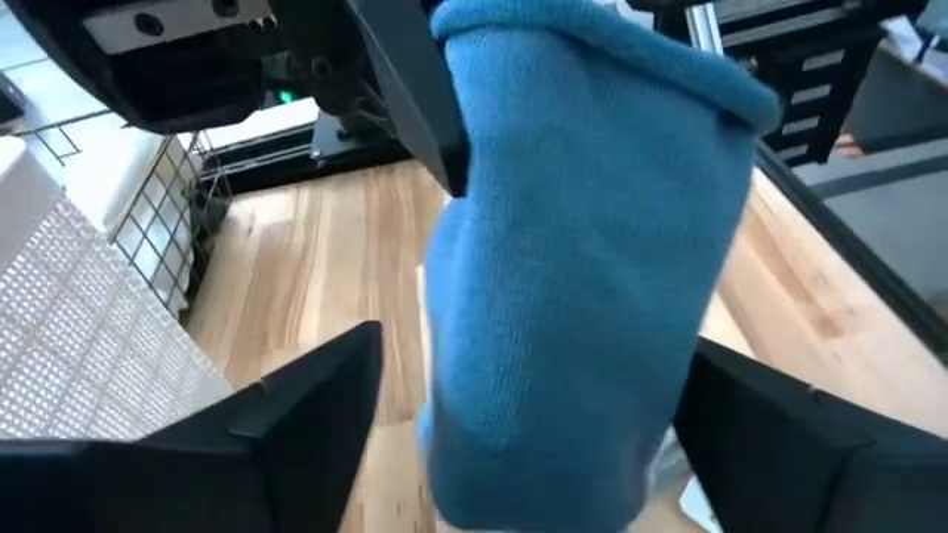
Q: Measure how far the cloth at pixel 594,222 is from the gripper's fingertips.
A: I estimate 1.9 in.
